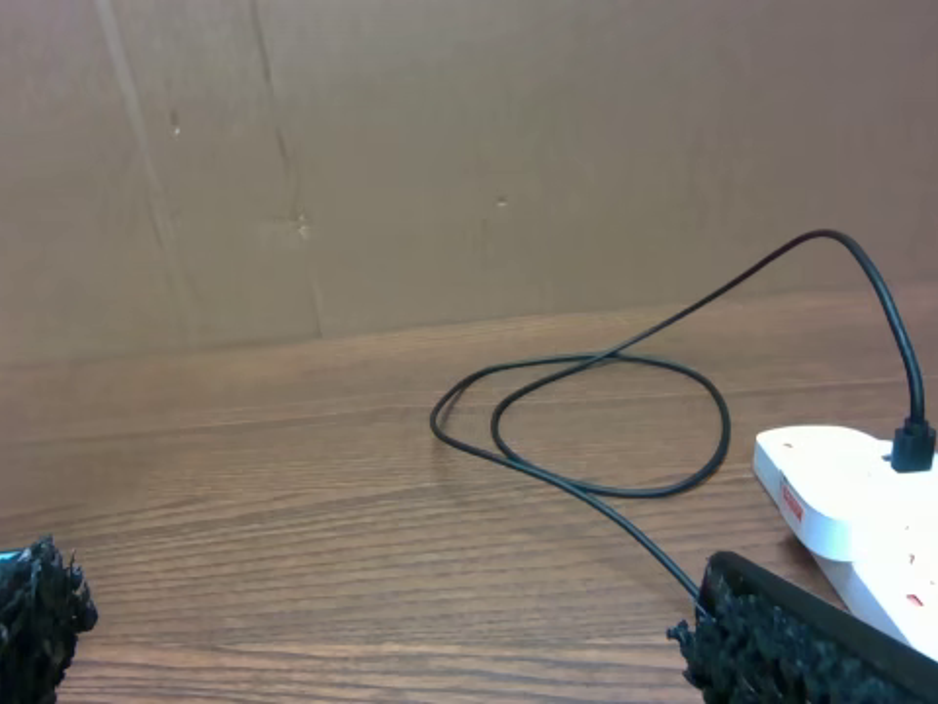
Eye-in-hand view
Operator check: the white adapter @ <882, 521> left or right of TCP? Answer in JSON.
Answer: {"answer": "right"}
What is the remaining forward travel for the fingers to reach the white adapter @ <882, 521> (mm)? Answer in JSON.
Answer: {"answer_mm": 142}
